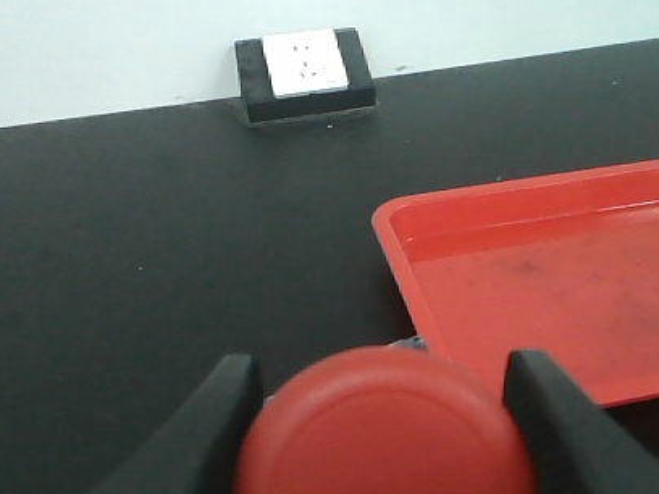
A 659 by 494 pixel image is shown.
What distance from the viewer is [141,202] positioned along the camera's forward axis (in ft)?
2.469

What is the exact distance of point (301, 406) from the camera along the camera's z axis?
102 mm

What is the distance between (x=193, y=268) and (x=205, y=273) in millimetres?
15

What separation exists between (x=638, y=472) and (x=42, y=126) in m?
0.927

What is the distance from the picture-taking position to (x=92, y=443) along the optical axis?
0.495 m

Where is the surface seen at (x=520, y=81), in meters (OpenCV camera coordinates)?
(0.231, -0.200, 0.941)

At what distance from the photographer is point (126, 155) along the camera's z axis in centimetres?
84.0

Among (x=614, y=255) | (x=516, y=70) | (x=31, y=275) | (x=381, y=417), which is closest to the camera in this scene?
(x=381, y=417)

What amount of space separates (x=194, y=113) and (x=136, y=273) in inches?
12.97

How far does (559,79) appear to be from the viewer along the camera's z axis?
36.71 inches

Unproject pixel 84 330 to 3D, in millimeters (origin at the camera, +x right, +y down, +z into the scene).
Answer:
(-174, 59, 592)

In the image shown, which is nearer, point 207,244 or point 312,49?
point 207,244

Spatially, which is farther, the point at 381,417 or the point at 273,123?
the point at 273,123

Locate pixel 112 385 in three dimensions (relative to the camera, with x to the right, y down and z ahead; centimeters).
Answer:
(-14.0, 8.9, 53.8)

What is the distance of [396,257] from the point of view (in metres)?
0.575

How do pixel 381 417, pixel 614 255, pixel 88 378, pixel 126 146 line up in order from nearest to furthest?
pixel 381 417 < pixel 88 378 < pixel 614 255 < pixel 126 146

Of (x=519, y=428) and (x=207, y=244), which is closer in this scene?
(x=519, y=428)

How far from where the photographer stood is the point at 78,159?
2.773 ft

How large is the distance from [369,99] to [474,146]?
15.7 cm

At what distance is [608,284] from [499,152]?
0.244 m

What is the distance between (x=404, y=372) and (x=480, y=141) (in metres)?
0.730

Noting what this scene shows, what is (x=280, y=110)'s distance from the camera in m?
0.885

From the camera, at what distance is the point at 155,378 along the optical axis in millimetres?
539
